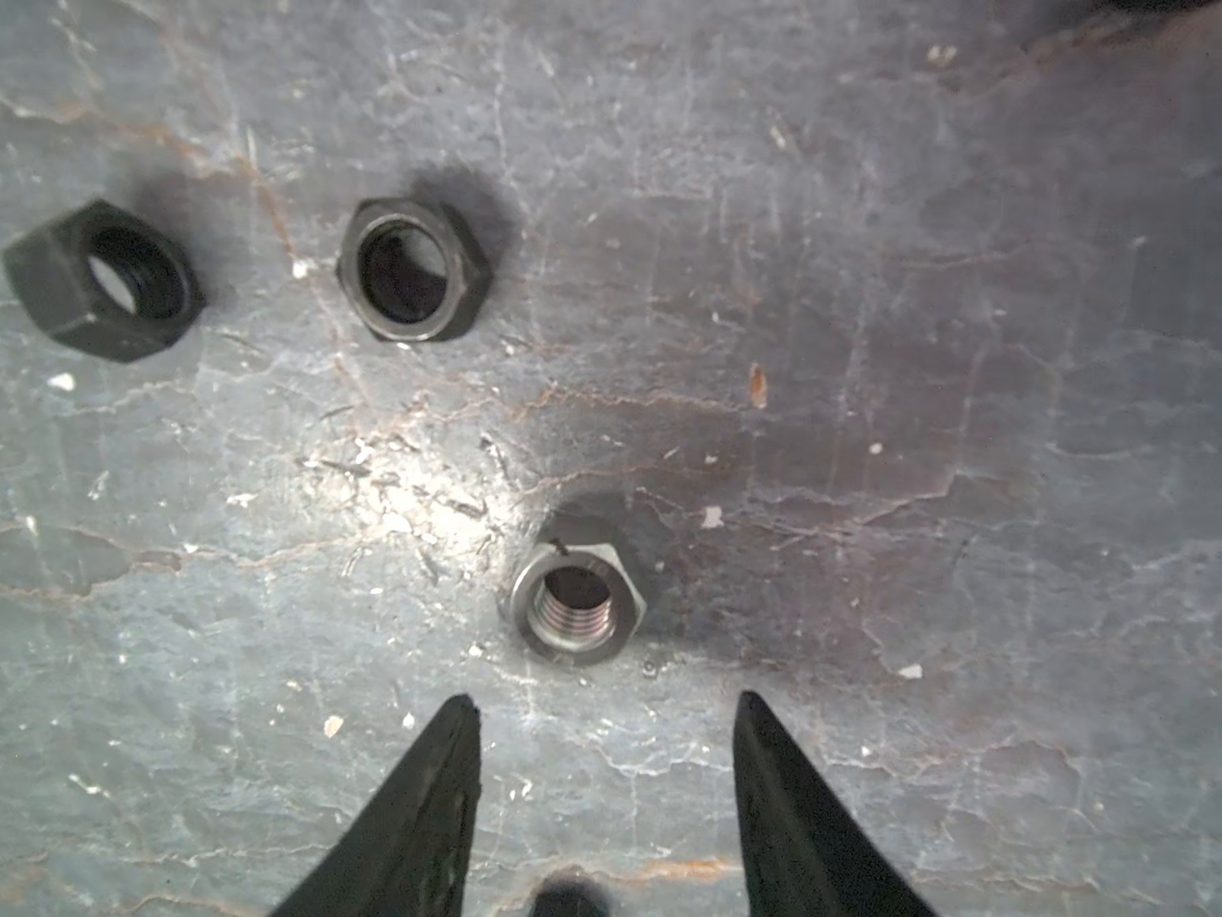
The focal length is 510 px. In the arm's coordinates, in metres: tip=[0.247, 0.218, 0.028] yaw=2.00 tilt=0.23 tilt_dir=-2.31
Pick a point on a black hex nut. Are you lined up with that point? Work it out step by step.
Black hex nut: pixel (76, 313)
Spot straight below the gripper: (608, 664)
Error right in the image ~ -0.080 m
Error up in the image ~ 0.070 m
Image right, in the arm's axes = (cos(yaw), sin(yaw)) = (cos(2.00), sin(2.00)) = (-0.416, 0.909)
Image up, in the arm's axes = (-sin(yaw), cos(yaw)) = (-0.909, -0.416)
Move = error right * image right + error up * image up = -0.080 * (-0.416, 0.909) + 0.070 * (-0.909, -0.416) = (-0.030, -0.102) m
New position = tip + move = (0.247, 0.218) + (-0.030, -0.102) = (0.217, 0.116) m
Distance to move = sqrt((-0.030)**2 + (-0.102)**2) = 0.106 m
Lined up (within 0.02 m)? 0.106 >= 0.02, so no
